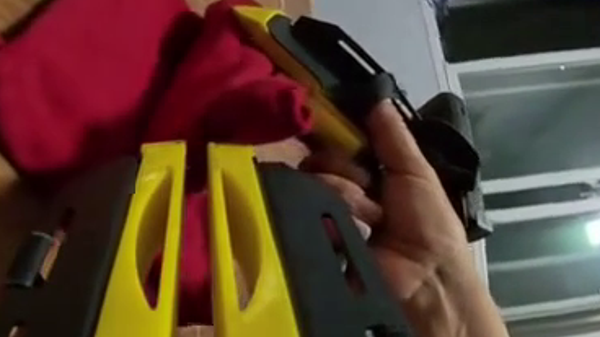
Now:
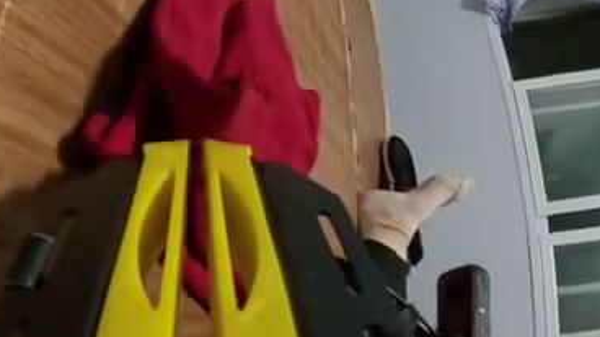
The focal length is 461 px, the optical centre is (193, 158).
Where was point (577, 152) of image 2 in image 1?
[506, 133]
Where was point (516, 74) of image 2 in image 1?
[449, 57]
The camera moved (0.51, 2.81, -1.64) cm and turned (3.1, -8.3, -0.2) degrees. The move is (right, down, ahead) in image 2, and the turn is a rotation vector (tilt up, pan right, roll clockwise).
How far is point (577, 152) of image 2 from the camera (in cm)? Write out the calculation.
Same point in image 1: (506, 133)
Lens distortion: too large to triangulate
Depth ≈ 284.1 cm
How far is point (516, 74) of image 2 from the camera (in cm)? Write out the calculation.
Same point in image 1: (449, 57)
Lens distortion: too large to triangulate
Depth ≈ 315.0 cm
